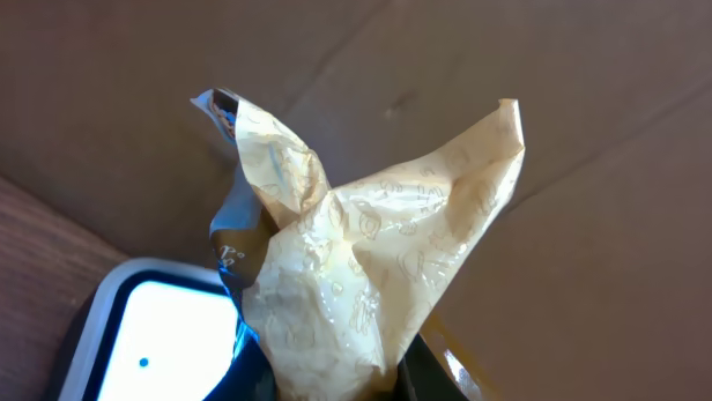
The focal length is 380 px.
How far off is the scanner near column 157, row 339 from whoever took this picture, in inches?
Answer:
7.3
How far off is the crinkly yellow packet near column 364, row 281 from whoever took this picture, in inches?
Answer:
2.9
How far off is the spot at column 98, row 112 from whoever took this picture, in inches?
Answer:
9.3
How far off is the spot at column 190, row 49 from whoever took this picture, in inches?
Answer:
8.2
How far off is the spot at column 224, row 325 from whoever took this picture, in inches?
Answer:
8.3
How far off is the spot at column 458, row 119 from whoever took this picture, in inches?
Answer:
8.3
